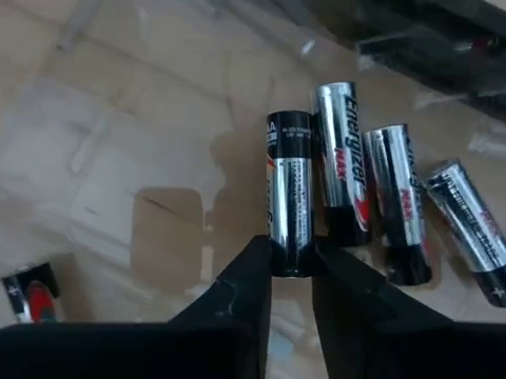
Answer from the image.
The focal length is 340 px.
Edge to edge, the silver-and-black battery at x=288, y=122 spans 0.013 metres.
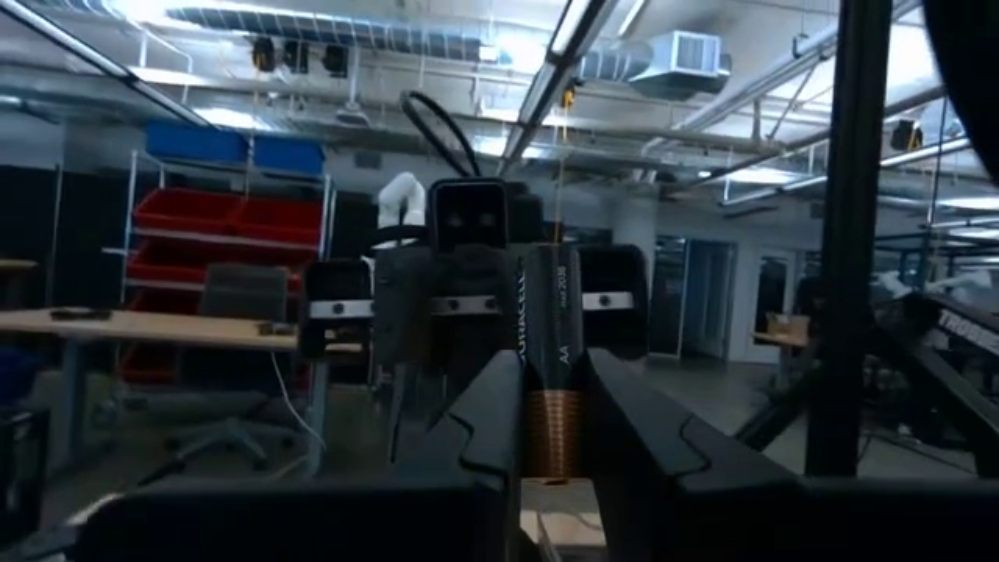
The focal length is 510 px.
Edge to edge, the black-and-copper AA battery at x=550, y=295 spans 0.011 metres.
